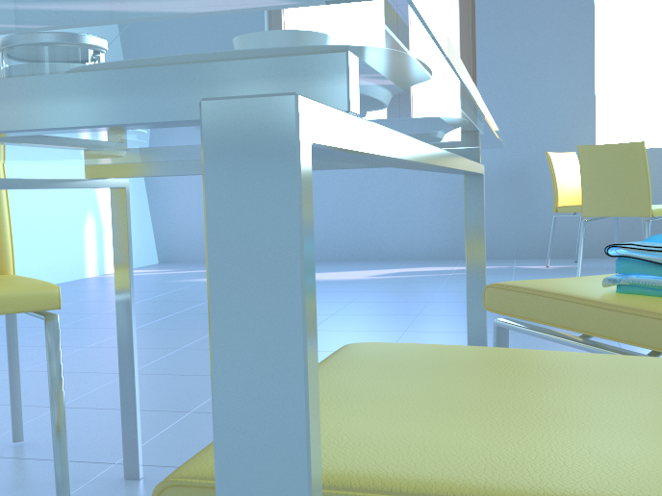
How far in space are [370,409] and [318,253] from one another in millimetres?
5578

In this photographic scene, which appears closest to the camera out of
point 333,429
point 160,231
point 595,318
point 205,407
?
point 333,429

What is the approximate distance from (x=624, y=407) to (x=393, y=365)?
0.19 meters

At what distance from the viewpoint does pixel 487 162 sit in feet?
19.1

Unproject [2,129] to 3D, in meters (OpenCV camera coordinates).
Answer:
(-0.15, -0.05, 0.37)

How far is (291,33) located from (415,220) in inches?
225

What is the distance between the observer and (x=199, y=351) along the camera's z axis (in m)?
2.81

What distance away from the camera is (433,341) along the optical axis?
287cm

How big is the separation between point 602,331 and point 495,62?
4980 mm

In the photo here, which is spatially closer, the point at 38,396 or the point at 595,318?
the point at 595,318

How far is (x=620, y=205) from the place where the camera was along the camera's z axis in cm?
429

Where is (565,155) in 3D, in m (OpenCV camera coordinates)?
(1.45, -0.57, 5.34)

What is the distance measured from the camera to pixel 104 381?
2399 mm

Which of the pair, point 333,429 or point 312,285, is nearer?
point 312,285

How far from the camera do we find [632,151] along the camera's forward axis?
419 cm

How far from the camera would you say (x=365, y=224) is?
604 cm

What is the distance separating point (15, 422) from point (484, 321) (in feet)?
3.37

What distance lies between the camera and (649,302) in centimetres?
102

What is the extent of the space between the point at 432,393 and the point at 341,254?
5498mm

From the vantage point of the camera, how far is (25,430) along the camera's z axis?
75.2 inches

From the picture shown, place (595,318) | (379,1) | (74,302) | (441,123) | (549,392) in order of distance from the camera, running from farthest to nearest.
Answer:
(74,302) → (595,318) → (441,123) → (549,392) → (379,1)

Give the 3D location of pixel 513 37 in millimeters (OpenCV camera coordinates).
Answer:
(1211, -1406, 5730)

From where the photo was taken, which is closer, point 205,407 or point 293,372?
point 293,372
